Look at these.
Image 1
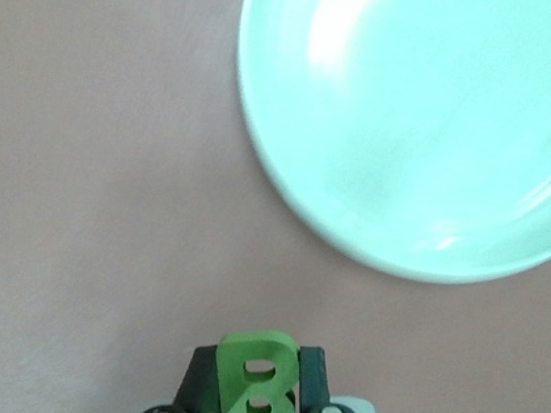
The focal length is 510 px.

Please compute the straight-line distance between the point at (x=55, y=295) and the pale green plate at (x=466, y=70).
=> roughly 22.6 centimetres
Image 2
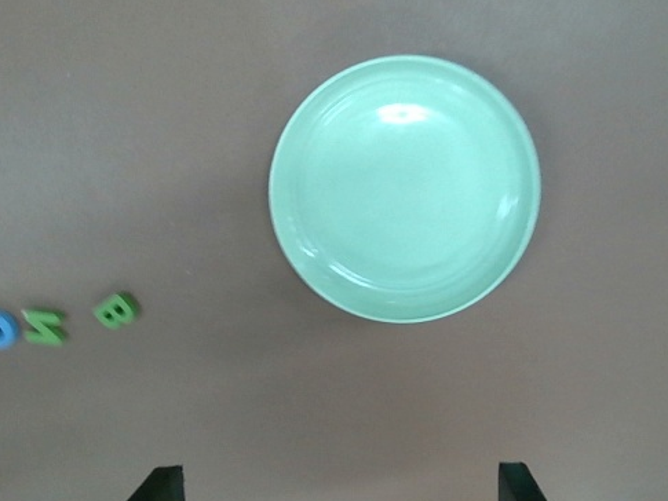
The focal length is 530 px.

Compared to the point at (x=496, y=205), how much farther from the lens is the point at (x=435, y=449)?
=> roughly 7.0 centimetres
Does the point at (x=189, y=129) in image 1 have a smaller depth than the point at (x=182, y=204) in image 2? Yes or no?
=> yes
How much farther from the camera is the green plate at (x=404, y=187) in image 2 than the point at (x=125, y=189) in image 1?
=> 16.9 centimetres
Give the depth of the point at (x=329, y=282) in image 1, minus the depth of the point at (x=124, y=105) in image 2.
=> -17.0 centimetres
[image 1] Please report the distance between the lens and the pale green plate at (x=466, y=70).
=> roughly 23.9 centimetres
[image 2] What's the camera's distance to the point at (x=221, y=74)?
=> roughly 40.9 centimetres
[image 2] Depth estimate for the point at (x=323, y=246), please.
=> roughly 42.7 centimetres
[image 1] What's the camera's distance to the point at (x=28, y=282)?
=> roughly 24.9 centimetres
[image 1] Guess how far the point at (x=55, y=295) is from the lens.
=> roughly 25.0 centimetres
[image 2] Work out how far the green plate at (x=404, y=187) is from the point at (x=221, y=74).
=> roughly 16.0 centimetres
